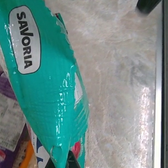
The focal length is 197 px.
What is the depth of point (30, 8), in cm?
7.9
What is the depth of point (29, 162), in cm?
22.5
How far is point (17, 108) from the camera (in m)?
0.240
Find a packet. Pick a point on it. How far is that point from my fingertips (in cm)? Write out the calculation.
Where the fingertips would meet: at (62, 161), depth ~ 9.6 cm
Packet: at (36, 84), depth ~ 7.8 cm
Ahead = object depth - fingertip depth = 7.8 - 9.6 = -1.8 cm
Right of the fingertips ~ -1.1 cm
Down from the fingertips ~ -3.7 cm
Distance = sqrt(ahead**2 + right**2 + down**2) = sqrt((-1.8)**2 + (-1.1)**2 + (-3.7)**2) = 4.3 cm
